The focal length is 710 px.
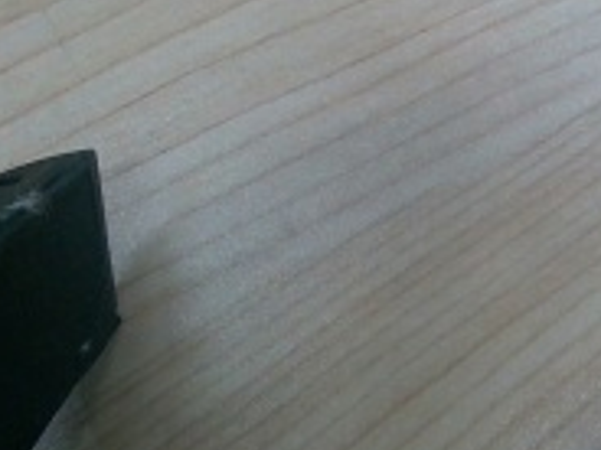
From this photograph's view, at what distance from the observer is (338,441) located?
0.094 meters

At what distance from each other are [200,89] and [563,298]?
6.3cm

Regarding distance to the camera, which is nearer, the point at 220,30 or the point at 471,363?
the point at 471,363

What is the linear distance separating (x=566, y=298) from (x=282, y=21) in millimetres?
62

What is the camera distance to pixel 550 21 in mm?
109

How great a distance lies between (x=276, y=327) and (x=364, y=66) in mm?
42

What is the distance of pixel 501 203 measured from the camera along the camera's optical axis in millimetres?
100

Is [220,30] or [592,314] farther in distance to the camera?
[220,30]

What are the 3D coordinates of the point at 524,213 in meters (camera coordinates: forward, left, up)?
(0.099, -0.032, 0.002)

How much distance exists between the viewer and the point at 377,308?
9.9 centimetres

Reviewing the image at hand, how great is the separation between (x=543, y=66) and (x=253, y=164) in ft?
0.156

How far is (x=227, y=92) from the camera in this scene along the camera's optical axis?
0.365ft

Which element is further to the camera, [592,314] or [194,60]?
[194,60]

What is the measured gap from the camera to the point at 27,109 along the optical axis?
115 mm

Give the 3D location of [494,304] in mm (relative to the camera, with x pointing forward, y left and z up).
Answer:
(97, -27, -11)

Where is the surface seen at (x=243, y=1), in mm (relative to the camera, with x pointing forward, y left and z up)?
(117, 9, 37)

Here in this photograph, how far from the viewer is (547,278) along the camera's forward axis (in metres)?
0.097

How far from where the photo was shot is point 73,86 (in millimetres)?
116

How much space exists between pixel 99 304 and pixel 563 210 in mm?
64

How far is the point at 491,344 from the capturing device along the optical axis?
9.5 cm

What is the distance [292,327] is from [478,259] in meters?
0.027
